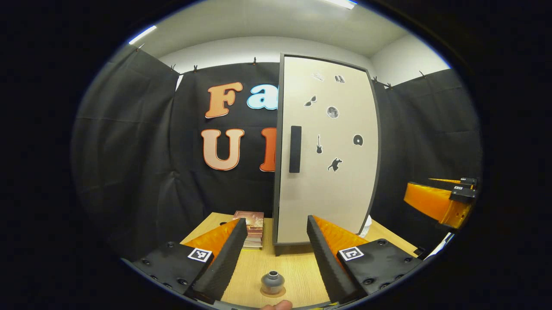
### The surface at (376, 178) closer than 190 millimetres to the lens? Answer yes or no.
no

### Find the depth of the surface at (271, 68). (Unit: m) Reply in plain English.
Relative to the camera, the surface at (271, 68) sits at a depth of 0.926 metres.

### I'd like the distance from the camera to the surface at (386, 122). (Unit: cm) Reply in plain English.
In this image, the depth of the surface at (386, 122) is roughly 90.4 centimetres.

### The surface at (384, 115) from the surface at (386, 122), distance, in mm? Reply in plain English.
The surface at (384, 115) and the surface at (386, 122) are 74 millimetres apart.

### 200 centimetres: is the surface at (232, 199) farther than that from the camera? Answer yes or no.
no

